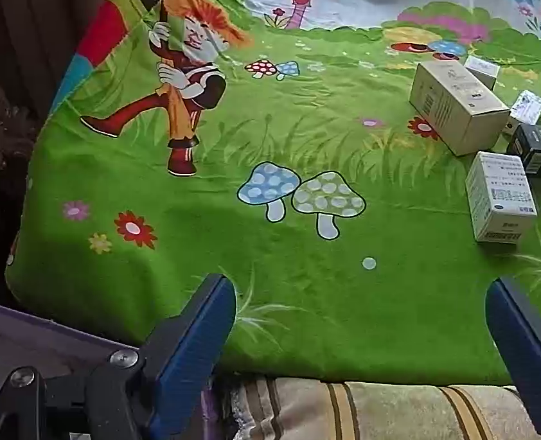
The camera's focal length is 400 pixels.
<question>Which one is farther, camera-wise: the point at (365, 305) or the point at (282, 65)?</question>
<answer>the point at (282, 65)</answer>
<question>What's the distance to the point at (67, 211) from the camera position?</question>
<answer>Roughly 28.0 centimetres.</answer>
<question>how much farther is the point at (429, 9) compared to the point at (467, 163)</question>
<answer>Close to 18.7 centimetres.</answer>
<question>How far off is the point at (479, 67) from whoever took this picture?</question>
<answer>36.9 centimetres.</answer>
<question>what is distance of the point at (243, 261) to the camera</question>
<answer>28.5 centimetres, roughly.</answer>
